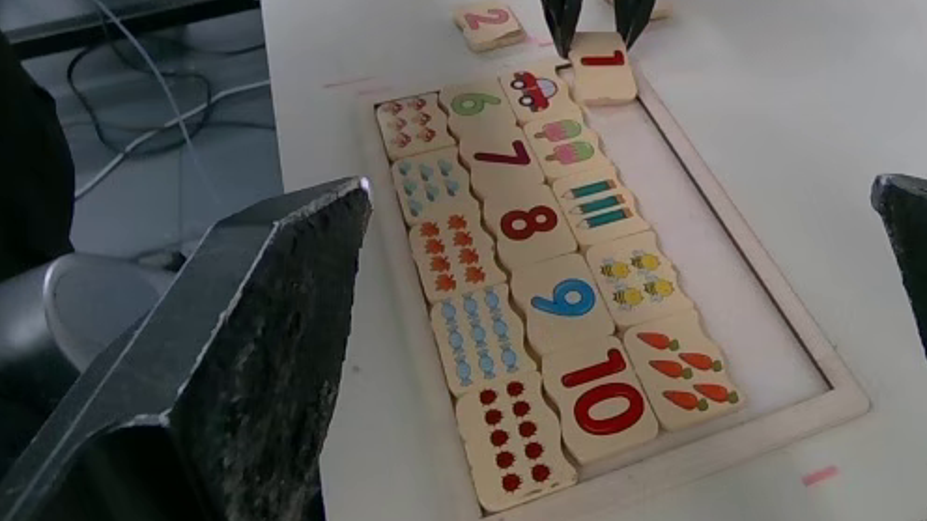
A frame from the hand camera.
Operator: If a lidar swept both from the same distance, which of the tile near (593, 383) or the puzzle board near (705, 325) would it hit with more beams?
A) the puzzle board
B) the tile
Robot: A) the puzzle board
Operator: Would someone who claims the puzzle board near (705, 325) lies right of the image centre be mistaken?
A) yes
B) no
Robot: B) no
